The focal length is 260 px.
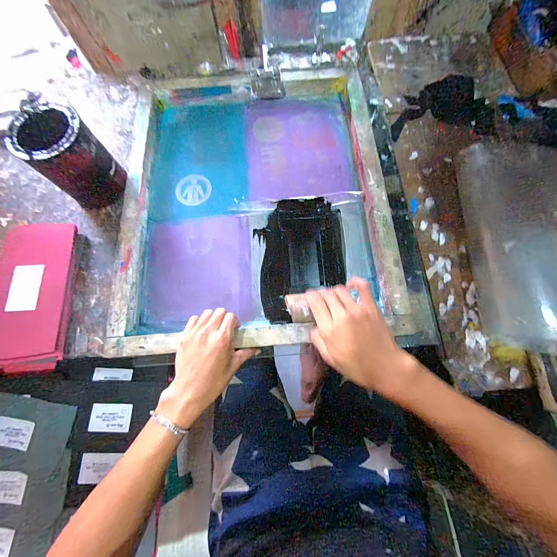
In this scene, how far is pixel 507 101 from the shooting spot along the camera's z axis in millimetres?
551

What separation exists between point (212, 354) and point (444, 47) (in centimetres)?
84.0

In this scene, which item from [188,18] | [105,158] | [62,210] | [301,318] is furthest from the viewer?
[188,18]

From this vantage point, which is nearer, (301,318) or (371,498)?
(301,318)

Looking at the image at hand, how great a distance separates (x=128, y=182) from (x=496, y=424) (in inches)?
24.57

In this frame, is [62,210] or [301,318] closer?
[301,318]

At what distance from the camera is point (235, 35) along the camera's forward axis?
0.605 metres

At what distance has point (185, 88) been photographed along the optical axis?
56.7 cm

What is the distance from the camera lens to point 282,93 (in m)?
0.561

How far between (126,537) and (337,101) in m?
0.756

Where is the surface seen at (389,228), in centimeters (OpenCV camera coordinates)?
(18.2, -8.2, 43.2)

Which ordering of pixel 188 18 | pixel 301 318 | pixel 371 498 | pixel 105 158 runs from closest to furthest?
1. pixel 301 318
2. pixel 371 498
3. pixel 105 158
4. pixel 188 18

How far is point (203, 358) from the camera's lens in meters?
0.320

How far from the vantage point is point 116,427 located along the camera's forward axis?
518 mm

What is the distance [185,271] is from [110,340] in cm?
15.3

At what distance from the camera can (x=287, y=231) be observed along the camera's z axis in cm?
47.8

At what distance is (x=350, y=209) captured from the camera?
19.22 inches

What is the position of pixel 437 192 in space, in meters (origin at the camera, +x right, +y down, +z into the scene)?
(0.310, -0.167, 0.511)

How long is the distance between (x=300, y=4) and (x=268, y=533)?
1.101m

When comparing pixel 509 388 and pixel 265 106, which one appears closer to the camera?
pixel 509 388

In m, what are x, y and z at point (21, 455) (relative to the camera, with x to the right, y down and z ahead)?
(-0.494, 0.341, 0.505)

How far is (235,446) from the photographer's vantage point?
0.421 metres

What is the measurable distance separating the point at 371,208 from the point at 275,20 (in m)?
0.620
